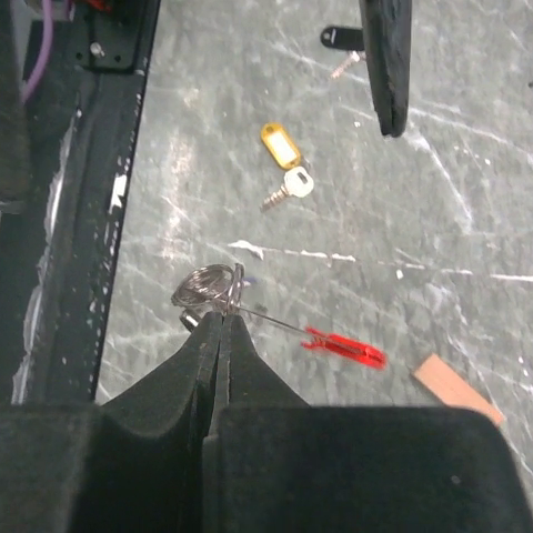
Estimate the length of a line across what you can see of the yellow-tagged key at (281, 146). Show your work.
Actual size ≈ 4.8 cm
Opposite edges: (267, 125), (294, 167)
Size in pixels = √((294 − 267)² + (167 − 125)²) = 50 px
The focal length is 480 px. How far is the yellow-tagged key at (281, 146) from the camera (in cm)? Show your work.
Distance from the camera = focal length × actual size ÷ size in pixels = 480 × 4.8 ÷ 50 = 46.1 cm
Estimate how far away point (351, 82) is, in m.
0.448
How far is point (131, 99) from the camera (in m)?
0.467
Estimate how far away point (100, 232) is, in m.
0.453
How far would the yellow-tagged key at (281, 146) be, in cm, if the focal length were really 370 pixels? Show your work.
Distance from the camera = focal length × actual size ÷ size in pixels = 370 × 4.8 ÷ 50 = 35.5 cm
